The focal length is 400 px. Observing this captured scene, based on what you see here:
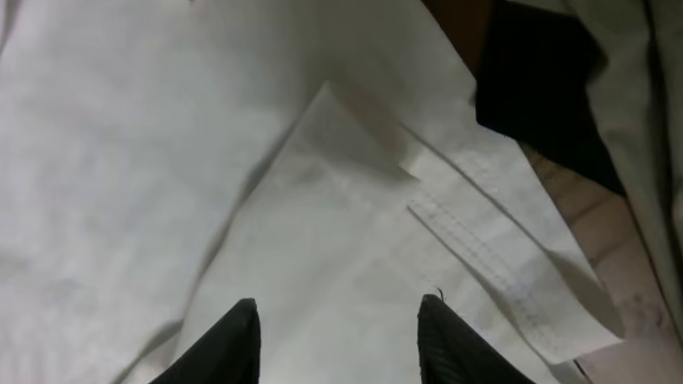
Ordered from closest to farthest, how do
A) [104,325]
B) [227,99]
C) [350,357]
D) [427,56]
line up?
[427,56]
[227,99]
[350,357]
[104,325]

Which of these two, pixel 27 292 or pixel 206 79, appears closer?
pixel 206 79

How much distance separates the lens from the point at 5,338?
22.3 centimetres

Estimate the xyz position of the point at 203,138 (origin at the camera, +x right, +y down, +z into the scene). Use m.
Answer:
(-0.055, -0.021, 0.157)

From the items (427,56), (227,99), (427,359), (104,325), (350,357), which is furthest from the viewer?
(104,325)

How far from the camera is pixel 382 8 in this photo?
0.13 m

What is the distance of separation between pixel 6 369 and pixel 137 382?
9.1 centimetres

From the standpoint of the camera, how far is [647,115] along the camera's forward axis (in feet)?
0.36

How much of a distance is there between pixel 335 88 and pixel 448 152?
0.04 m

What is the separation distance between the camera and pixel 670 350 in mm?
143

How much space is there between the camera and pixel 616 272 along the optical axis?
0.14m

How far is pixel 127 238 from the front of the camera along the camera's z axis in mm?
181

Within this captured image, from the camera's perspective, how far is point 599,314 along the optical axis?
0.471 ft

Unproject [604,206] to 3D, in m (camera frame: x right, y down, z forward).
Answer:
(0.087, 0.005, 0.133)

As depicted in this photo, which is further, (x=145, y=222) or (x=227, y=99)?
(x=145, y=222)

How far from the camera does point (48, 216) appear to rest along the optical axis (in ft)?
0.62

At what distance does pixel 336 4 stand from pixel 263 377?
6.41 inches

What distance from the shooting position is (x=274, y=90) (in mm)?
144

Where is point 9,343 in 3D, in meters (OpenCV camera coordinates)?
(-0.187, 0.086, 0.223)

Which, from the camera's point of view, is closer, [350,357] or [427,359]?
[427,359]

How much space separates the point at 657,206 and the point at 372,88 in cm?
9.6

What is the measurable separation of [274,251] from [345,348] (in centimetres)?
5.4

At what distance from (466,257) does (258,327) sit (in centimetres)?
8.4
